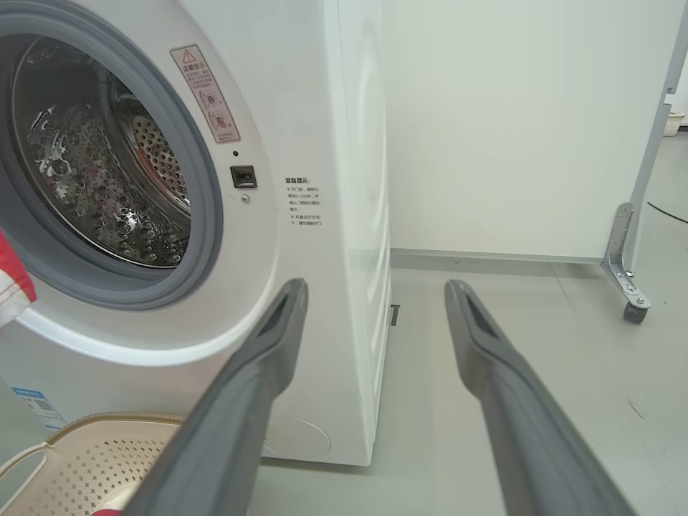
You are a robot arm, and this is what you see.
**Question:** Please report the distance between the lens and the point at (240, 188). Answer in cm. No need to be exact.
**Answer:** 33 centimetres.

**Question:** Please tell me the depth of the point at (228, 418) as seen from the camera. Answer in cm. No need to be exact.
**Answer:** 6 centimetres.

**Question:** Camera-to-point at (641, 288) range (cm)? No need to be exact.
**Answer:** 85 centimetres.

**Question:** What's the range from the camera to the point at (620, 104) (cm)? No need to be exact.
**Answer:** 66 centimetres.

